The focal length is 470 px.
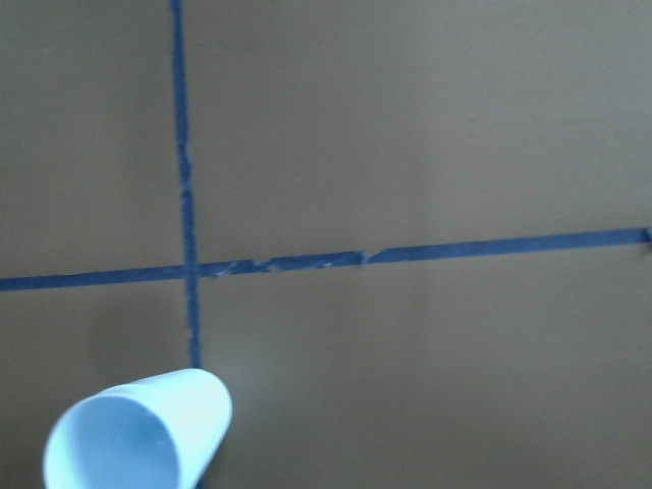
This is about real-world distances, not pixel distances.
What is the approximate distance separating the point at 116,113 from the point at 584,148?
326 millimetres

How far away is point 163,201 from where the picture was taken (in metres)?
0.34

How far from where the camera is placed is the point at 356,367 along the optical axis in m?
0.32

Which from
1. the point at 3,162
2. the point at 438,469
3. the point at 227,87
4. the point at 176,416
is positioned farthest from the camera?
the point at 3,162

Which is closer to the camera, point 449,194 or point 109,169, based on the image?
point 449,194

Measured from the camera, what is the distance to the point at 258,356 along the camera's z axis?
0.33 m

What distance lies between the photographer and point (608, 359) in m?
0.30

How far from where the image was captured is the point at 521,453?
12.07 inches

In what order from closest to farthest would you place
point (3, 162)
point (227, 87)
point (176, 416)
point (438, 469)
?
point (176, 416)
point (438, 469)
point (227, 87)
point (3, 162)

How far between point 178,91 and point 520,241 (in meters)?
0.26

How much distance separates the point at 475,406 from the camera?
1.019ft

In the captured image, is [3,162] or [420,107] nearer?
[420,107]

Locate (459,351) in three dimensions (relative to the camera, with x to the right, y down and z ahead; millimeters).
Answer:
(88, 72, 312)

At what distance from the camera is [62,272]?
1.150 feet

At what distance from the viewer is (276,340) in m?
0.33

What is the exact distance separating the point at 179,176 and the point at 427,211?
0.18m

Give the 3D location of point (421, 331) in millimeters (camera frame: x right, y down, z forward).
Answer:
(63, 59, 316)

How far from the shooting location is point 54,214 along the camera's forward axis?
352 millimetres

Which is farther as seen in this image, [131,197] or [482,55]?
[131,197]

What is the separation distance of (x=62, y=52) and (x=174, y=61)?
0.295 ft

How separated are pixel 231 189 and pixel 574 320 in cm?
24.5

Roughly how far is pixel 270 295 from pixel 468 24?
0.747 feet

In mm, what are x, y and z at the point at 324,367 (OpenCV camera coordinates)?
(-2, 86, 324)
